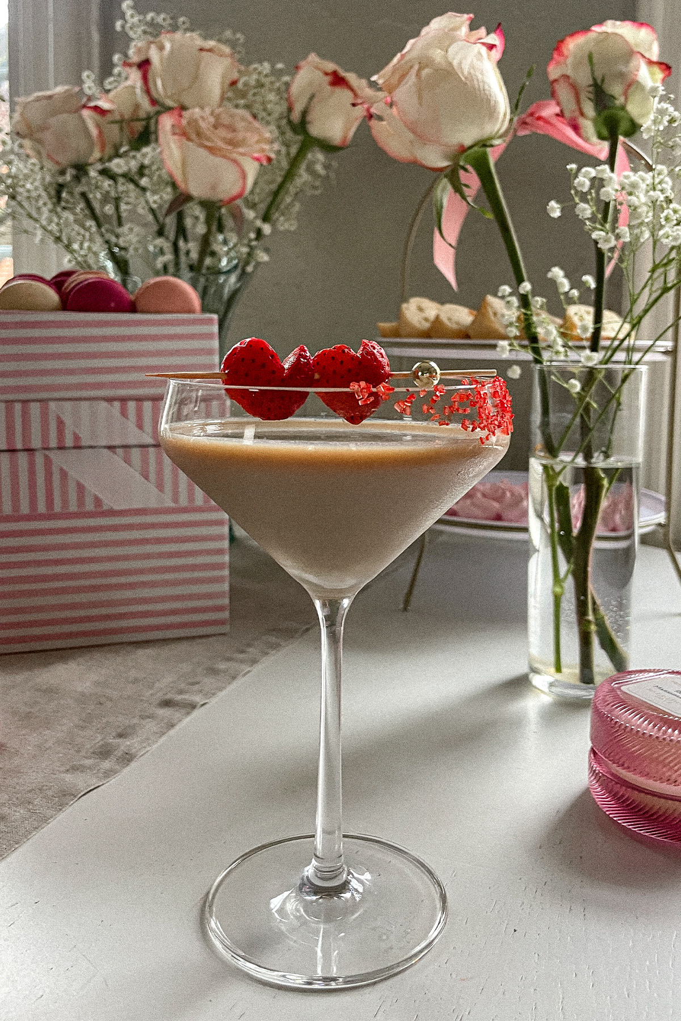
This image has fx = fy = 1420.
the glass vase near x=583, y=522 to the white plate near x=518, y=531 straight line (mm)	81
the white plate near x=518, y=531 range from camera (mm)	771
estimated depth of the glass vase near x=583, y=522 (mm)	693
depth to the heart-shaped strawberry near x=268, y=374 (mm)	497
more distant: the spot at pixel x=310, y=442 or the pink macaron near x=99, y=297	pink macaron near x=99, y=297
